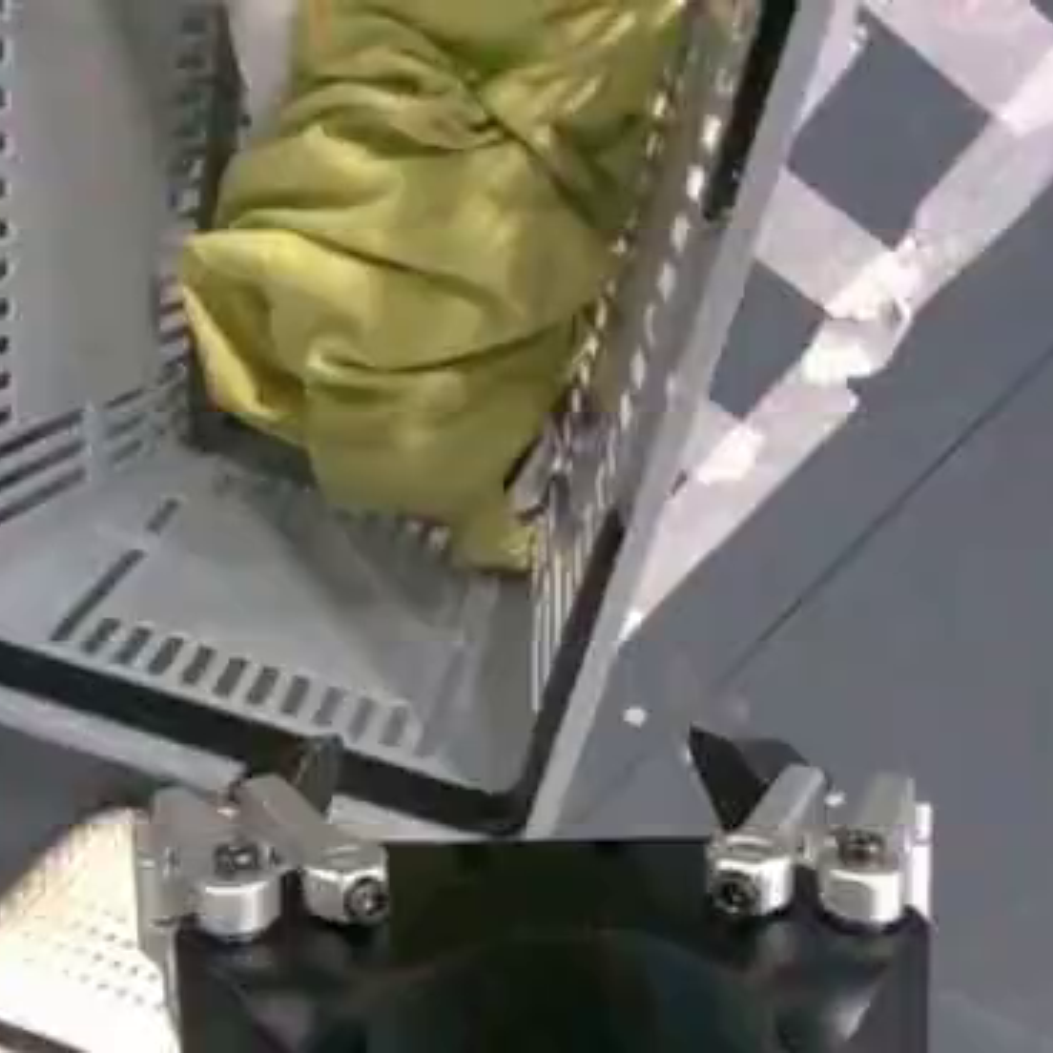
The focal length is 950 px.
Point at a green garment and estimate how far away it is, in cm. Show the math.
Pixel: (413, 247)
Edge pixels: (225, 177), (606, 292)
Apparent span = √((606 − 225)² + (292 − 177)²) = 398 px
True span ≈ 18.2 cm
Distance from the camera = focal length × true span / apparent span = 950 × 18.2 / 398 = 43.4 cm
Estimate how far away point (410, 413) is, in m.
0.442
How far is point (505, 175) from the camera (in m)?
0.391
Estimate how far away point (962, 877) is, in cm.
66.1
